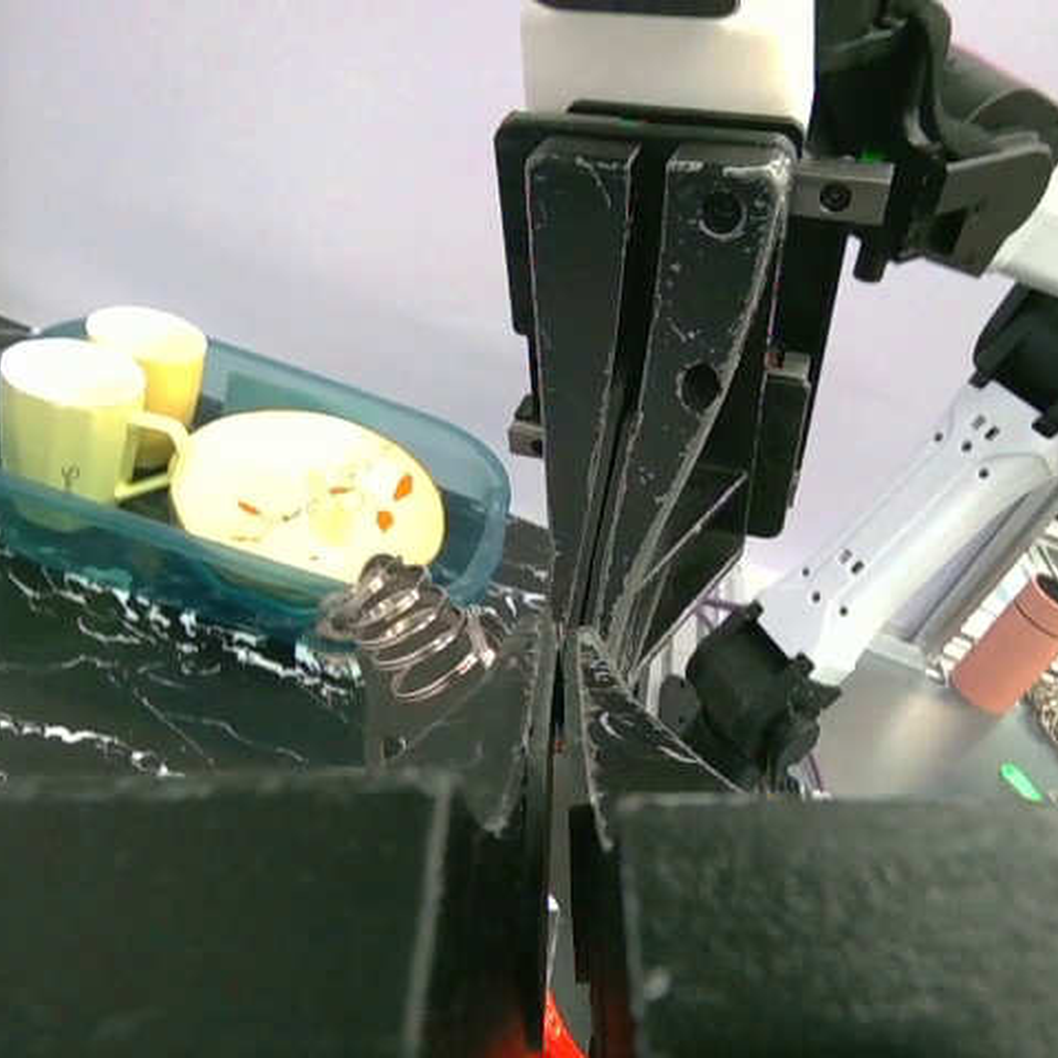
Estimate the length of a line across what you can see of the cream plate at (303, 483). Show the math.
True size ≈ 19.5 cm
Edges: (182, 450), (444, 533)
Size in pixels = √((444 - 182)² + (533 - 450)²) = 275 px
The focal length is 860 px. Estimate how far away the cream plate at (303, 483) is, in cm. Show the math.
Distance from the camera = focal length · true size / size in pixels = 860 · 19.5 / 275 = 61.0 cm
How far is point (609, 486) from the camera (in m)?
0.178
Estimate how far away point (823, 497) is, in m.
0.847
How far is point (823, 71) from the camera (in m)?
0.229
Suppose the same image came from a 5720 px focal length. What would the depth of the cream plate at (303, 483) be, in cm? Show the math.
Distance from the camera = focal length · true size / size in pixels = 5720 · 19.5 / 275 = 405.6 cm
